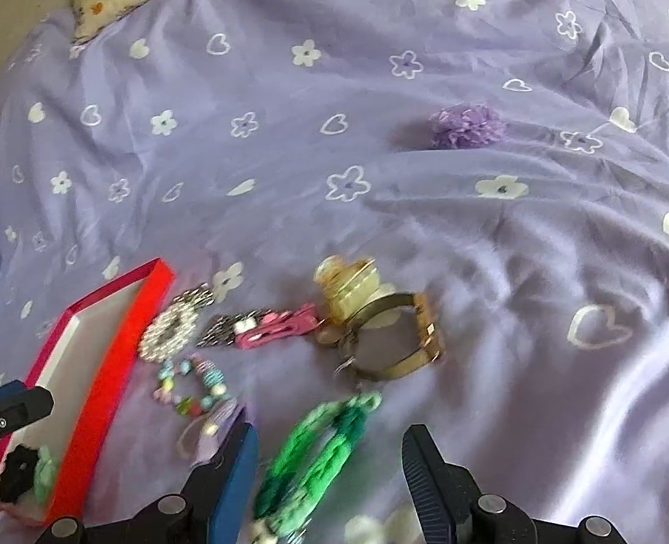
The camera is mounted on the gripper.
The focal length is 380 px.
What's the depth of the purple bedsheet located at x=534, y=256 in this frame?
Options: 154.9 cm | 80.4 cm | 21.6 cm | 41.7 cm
21.6 cm
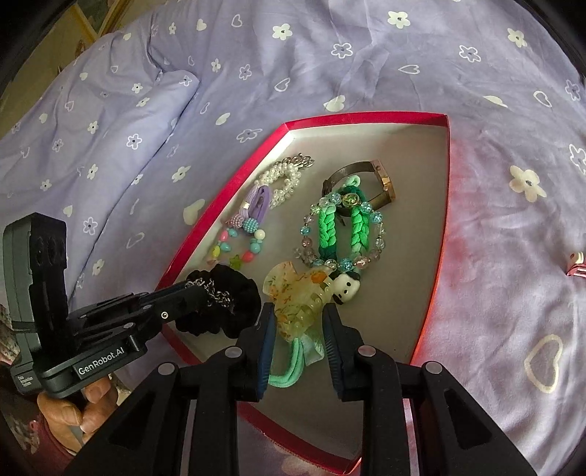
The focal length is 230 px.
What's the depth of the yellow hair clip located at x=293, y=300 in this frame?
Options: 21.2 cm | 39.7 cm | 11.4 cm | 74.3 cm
11.4 cm
